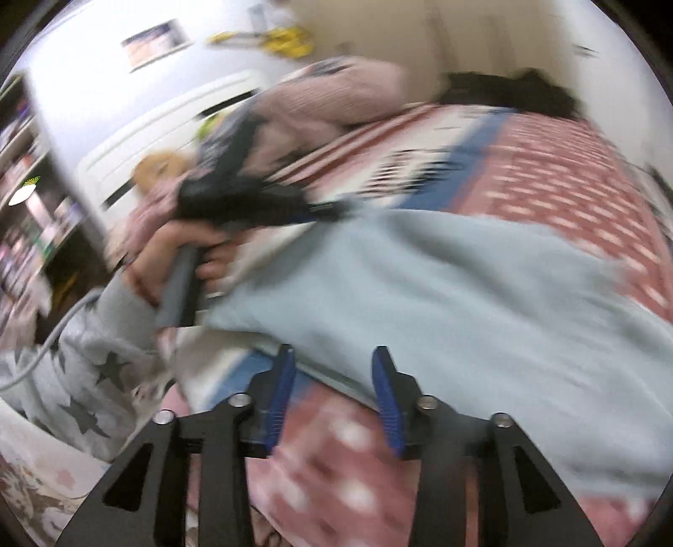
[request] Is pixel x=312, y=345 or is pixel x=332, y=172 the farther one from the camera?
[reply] Pixel x=332, y=172 is farther.
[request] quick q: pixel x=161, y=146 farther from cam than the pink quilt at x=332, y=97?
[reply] Yes.
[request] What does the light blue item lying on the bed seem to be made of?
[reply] It seems to be made of soft fabric.
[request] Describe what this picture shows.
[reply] In a bedroom, a person's hand holds a black device over a light blue garment on a patterned bed, with a pair of gripper jaws in the foreground.
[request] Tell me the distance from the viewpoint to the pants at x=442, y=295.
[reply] Estimated at 17.0 centimetres.
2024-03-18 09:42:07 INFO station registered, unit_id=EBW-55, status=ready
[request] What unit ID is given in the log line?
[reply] EBW-55
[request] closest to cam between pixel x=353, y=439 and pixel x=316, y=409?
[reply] Pixel x=353, y=439 is the nearer one.
